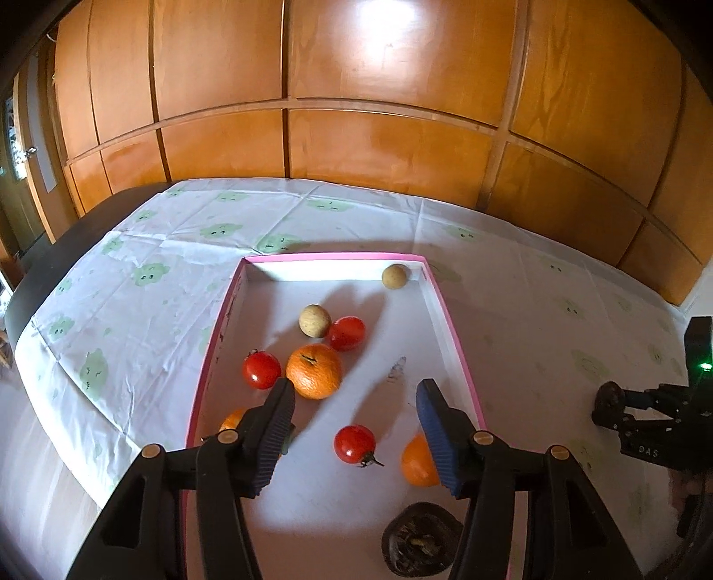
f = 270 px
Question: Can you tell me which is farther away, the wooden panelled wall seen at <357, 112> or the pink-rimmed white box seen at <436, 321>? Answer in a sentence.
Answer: From the camera's viewpoint, the farther of the wooden panelled wall seen at <357, 112> and the pink-rimmed white box seen at <436, 321> is the wooden panelled wall.

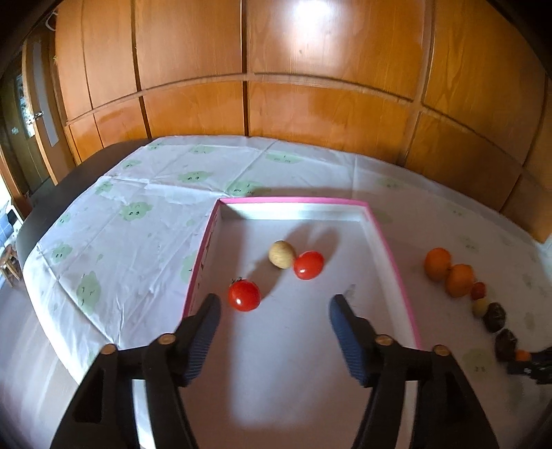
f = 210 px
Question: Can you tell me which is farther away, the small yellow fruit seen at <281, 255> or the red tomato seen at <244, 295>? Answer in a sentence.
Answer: From the camera's viewpoint, the farther of the small yellow fruit seen at <281, 255> and the red tomato seen at <244, 295> is the small yellow fruit.

